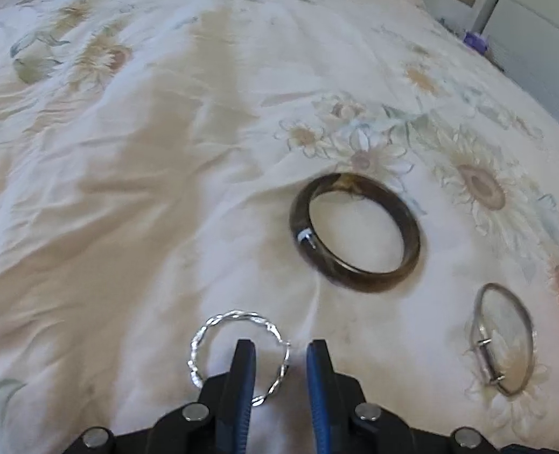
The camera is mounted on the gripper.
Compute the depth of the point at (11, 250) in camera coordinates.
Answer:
That's 4.0 in.
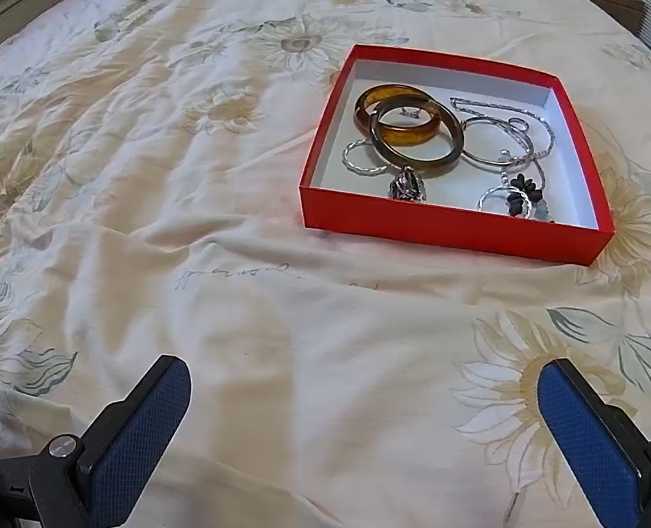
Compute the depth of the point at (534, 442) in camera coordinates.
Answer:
That's 5.9 in.
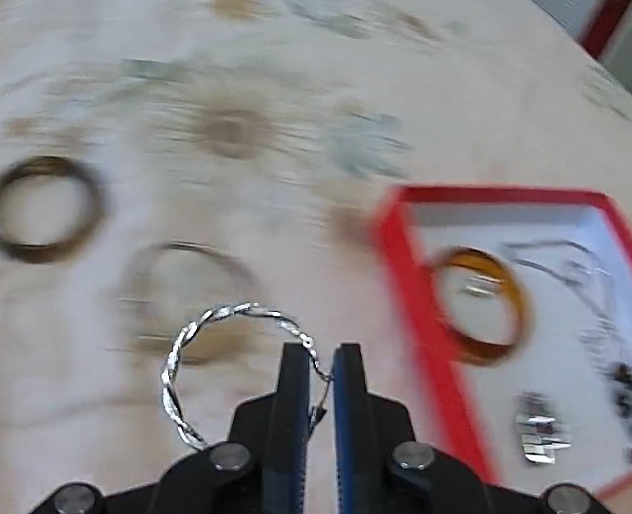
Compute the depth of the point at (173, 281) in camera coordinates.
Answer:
That's 10.4 in.
